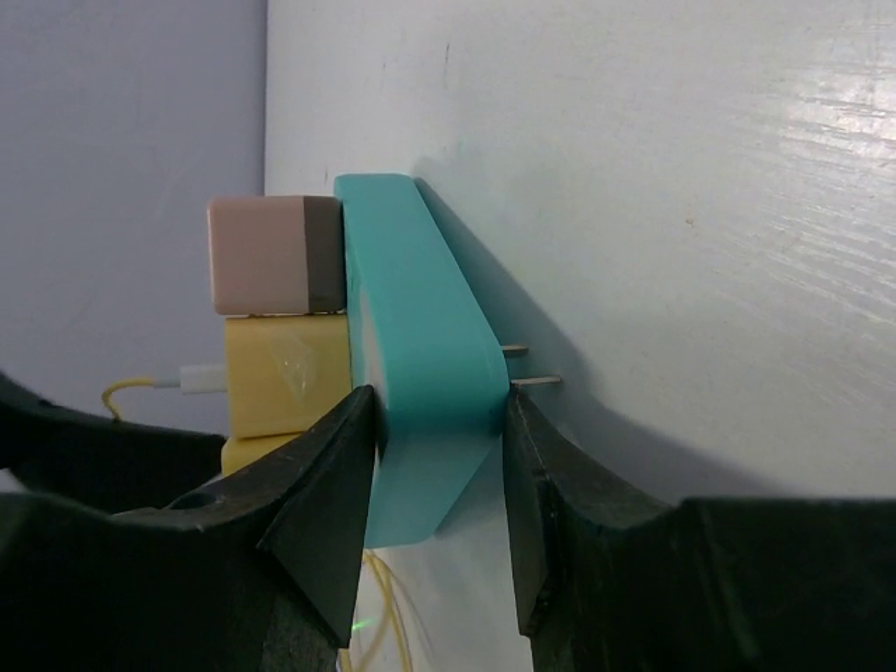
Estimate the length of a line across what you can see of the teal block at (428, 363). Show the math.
Physical span ≈ 12.2 cm
Edges: (412, 179), (442, 518)
Span in pixels = sqrt((442 - 412)^2 + (518 - 179)^2) = 340 px
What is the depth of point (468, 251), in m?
0.189
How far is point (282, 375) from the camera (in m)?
0.185
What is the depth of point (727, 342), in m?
0.103
